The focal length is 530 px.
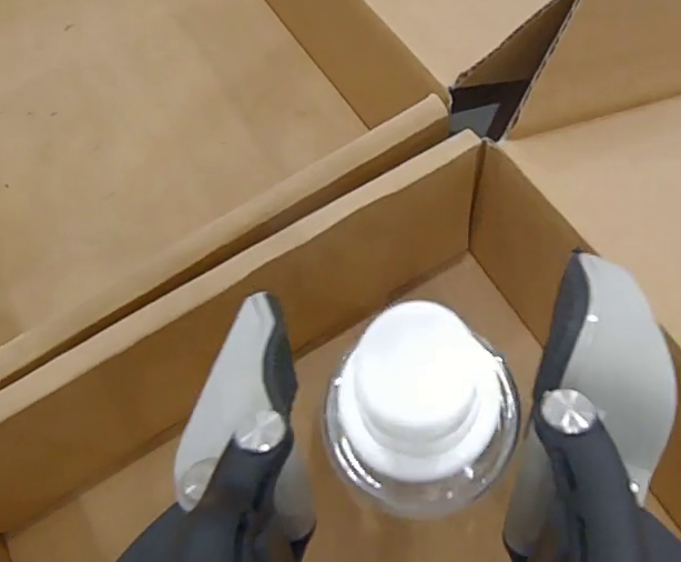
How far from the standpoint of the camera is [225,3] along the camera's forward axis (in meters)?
0.292

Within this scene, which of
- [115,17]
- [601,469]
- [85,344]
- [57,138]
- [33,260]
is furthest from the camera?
[115,17]

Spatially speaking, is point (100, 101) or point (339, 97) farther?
point (100, 101)

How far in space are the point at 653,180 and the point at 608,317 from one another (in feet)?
0.296

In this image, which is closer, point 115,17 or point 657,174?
point 657,174

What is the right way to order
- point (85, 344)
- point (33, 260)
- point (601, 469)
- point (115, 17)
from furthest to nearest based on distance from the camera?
1. point (115, 17)
2. point (33, 260)
3. point (85, 344)
4. point (601, 469)

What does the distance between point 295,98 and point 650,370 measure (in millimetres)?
213

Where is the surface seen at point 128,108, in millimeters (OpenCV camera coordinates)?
(-101, -82, 274)

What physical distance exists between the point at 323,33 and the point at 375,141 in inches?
3.94

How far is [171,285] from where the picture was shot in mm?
160

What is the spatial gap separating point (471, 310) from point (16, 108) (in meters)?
0.244

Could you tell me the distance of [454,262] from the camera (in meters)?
0.211

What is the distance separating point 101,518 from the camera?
20.1 cm

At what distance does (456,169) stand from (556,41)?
0.045 m

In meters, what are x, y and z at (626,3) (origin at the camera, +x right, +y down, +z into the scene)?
(0.082, -0.082, 0.143)

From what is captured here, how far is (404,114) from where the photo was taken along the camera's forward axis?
163mm

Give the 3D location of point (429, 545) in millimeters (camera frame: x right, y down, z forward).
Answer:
(29, 91, 176)

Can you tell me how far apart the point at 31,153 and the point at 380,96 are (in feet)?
0.558

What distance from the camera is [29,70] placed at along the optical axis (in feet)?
0.968

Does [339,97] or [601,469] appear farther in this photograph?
[339,97]

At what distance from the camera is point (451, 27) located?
7.33 inches

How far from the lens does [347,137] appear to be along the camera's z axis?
0.804 feet

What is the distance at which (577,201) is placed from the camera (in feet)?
0.475
